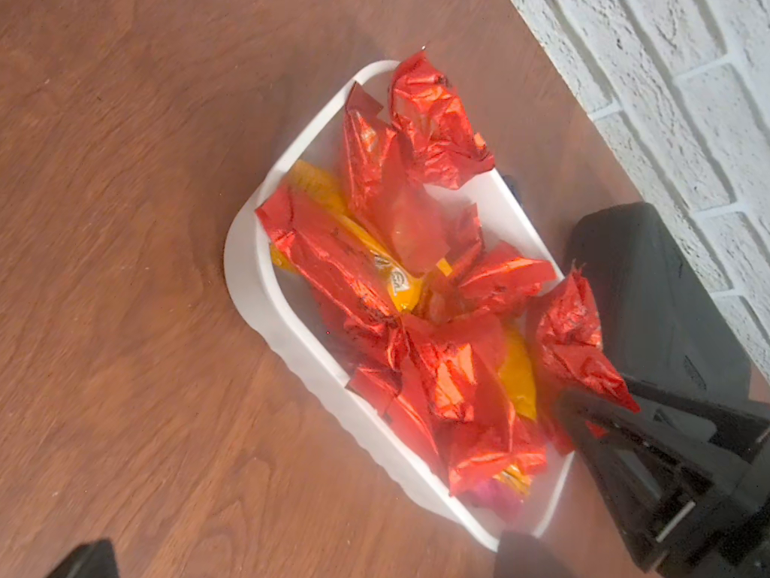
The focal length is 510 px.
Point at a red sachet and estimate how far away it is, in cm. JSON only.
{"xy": [448, 150], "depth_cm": 26.9}
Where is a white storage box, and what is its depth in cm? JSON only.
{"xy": [273, 301], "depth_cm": 21.1}
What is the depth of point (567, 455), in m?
0.301
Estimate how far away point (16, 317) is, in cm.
21.7
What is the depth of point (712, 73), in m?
0.467
